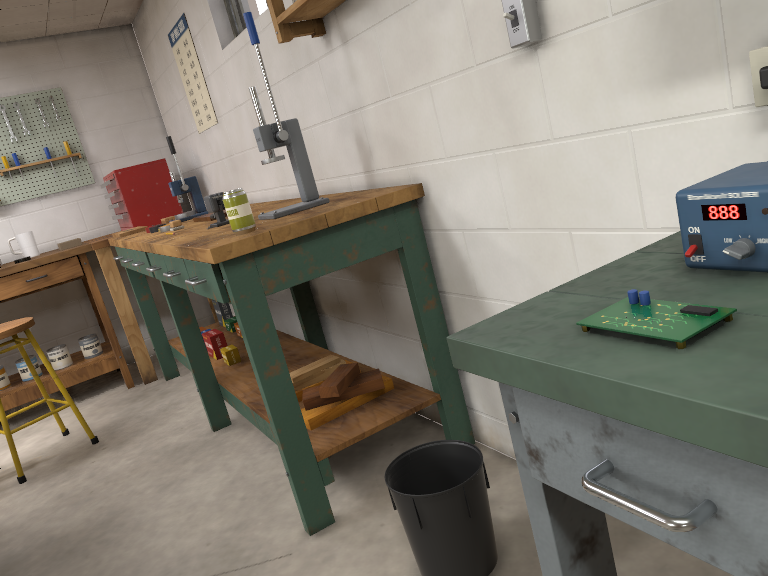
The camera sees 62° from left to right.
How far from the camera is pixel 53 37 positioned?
13.085 feet

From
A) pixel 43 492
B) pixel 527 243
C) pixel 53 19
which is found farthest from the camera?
pixel 53 19

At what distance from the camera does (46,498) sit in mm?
2562

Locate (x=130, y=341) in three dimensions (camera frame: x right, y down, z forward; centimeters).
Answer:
(-148.2, 31.3, 370.9)

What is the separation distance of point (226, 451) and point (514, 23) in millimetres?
1954

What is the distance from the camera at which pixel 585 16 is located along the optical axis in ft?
3.981

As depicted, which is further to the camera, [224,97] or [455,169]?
[224,97]

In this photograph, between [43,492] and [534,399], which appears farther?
[43,492]

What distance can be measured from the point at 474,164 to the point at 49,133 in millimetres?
3386

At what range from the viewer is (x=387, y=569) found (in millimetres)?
1611

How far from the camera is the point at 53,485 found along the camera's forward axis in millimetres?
2672

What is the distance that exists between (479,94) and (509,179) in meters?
0.218

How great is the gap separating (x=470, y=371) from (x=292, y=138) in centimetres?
146.8

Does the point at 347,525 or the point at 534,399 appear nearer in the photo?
the point at 534,399

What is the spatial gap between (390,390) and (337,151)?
0.869 metres

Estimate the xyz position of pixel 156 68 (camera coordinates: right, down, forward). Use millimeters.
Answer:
(-1449, -1398, 4042)

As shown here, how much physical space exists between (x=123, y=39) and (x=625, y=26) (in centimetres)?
390.2

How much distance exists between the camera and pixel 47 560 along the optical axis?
6.844 ft

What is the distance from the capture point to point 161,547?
6.511 feet

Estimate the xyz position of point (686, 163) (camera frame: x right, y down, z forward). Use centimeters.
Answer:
(54.2, -22.3, 113.6)

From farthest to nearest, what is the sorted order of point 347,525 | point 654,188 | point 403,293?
point 403,293, point 347,525, point 654,188

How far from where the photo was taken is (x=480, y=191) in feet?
5.452

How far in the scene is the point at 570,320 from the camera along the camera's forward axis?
0.686 meters
